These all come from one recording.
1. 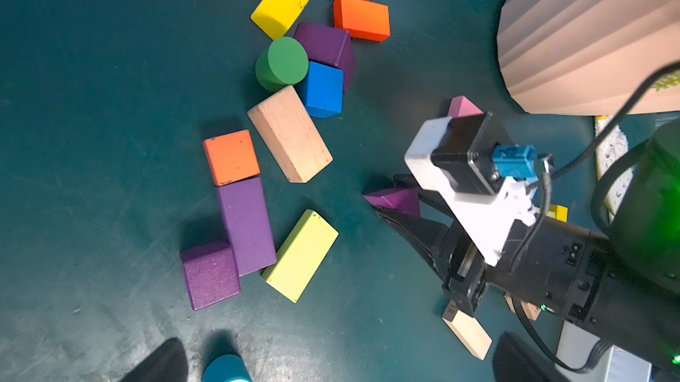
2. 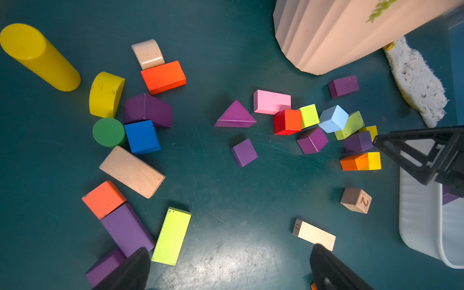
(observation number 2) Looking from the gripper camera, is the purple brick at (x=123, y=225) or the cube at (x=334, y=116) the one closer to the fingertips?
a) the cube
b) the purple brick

b

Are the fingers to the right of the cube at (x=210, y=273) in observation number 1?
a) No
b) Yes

b

